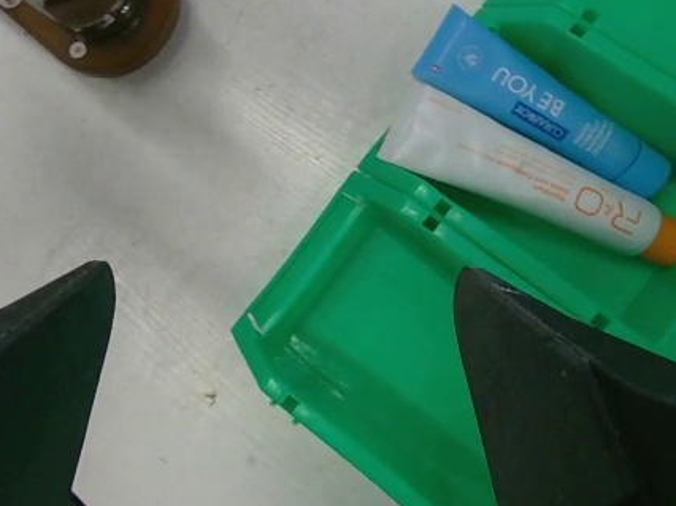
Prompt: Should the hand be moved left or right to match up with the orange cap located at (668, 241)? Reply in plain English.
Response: Easy: right.

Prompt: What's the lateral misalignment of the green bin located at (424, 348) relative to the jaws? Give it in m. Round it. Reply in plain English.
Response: Estimate: 0.08 meters right.

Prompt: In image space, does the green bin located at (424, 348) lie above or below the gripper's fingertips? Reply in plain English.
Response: The green bin located at (424, 348) appears below the gripper's fingertips in the shot.

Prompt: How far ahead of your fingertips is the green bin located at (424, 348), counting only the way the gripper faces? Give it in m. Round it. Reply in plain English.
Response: 0.09 meters more.

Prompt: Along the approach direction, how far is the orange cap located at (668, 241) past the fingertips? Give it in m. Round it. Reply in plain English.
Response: Around 0.11 meters forward.

